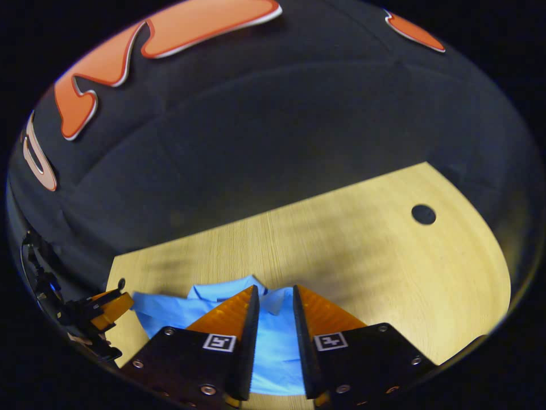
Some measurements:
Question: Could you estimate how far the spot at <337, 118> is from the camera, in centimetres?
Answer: It's roughly 21.6 centimetres from the lens.

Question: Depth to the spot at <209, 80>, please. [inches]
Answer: I'd estimate 5.8 inches.

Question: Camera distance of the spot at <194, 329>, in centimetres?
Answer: 7.1 centimetres.

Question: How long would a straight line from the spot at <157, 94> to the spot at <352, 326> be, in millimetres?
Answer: Best guess: 295 millimetres.

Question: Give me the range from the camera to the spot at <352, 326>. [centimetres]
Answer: Roughly 7.3 centimetres.

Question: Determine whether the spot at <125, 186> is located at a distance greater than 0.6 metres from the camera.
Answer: no

